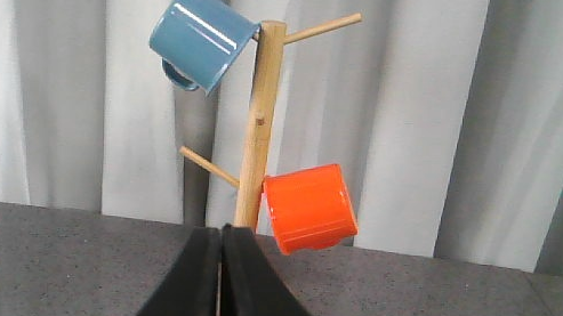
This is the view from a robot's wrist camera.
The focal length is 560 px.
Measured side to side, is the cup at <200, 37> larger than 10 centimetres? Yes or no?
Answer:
no
